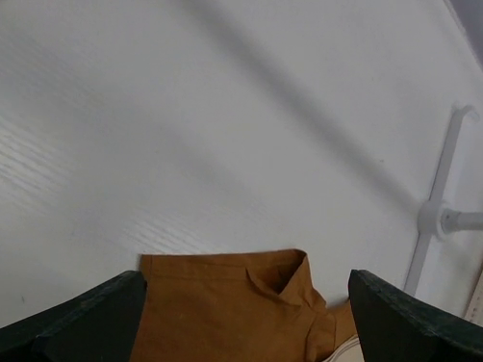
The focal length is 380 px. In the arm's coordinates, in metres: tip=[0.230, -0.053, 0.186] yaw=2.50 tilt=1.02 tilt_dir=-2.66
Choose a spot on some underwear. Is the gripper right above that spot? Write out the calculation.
Underwear: at (241, 347)
Spot straight below the gripper: (122, 256)
Gap right in the image: about 0.112 m
Gap up in the image: about -0.093 m
Image right, in the arm's axes = (cos(yaw), sin(yaw)) = (cos(2.50), sin(2.50)) = (-0.801, 0.598)
Image up, in the arm's axes = (-sin(yaw), cos(yaw)) = (-0.598, -0.801)
Move = gap right * image right + gap up * image up = 0.112 * (-0.801, 0.598) + (-0.093) * (-0.598, -0.801) = (-0.034, 0.141) m
Goal = tip + move = (0.230, -0.053) + (-0.034, 0.141) = (0.196, 0.088) m
Distance to move = sqrt((-0.034)^2 + 0.141^2) = 0.145 m
Lined up (within 0.02 m)? 0.145 >= 0.02, so no
